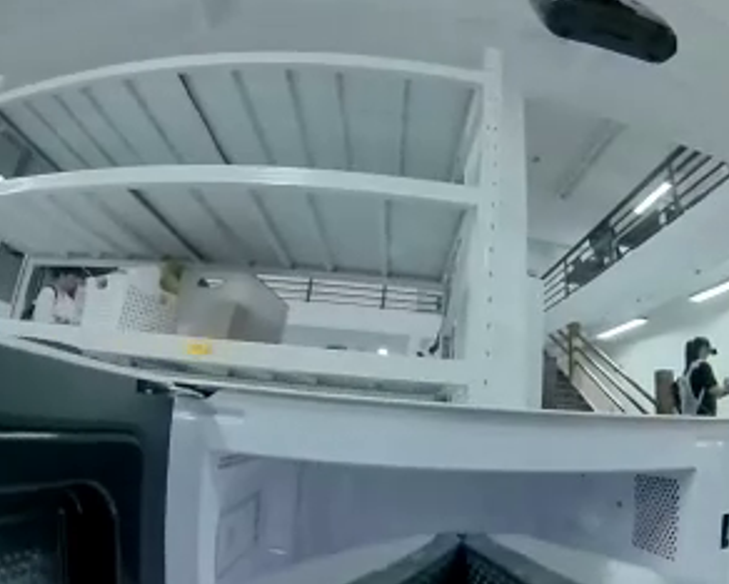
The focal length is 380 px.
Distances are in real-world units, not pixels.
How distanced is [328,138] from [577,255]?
5.133 meters

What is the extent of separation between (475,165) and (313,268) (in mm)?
723

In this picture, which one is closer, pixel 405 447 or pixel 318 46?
pixel 405 447

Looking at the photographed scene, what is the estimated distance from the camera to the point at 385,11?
180.1 centimetres

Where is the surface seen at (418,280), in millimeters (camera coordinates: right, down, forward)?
(199, -45, 1420)

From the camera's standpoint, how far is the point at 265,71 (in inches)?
43.55

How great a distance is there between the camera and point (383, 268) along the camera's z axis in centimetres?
135.2

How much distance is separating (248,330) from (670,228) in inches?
149.92

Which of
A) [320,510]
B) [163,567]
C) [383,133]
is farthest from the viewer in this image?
[383,133]

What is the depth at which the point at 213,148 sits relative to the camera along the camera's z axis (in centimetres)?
149.7

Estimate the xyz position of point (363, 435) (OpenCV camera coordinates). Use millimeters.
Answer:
(-2, 66, 167)

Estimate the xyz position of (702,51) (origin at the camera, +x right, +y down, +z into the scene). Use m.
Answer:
(1.678, -1.408, 1.374)

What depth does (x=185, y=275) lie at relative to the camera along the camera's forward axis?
1.130 meters

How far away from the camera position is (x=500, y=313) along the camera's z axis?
1189 mm

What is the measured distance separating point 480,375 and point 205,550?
0.628 meters

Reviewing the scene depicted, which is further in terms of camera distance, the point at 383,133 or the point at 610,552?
the point at 383,133

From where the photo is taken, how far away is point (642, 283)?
3899 millimetres

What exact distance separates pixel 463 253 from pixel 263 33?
177.4cm

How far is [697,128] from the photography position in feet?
5.295

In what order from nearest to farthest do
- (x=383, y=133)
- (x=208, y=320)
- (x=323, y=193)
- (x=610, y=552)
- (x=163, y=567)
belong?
(x=163, y=567) < (x=610, y=552) < (x=323, y=193) < (x=208, y=320) < (x=383, y=133)

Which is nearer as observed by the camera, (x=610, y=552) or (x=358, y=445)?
(x=358, y=445)

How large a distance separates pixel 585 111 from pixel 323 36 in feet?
4.656

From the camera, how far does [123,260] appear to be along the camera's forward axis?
1528 millimetres
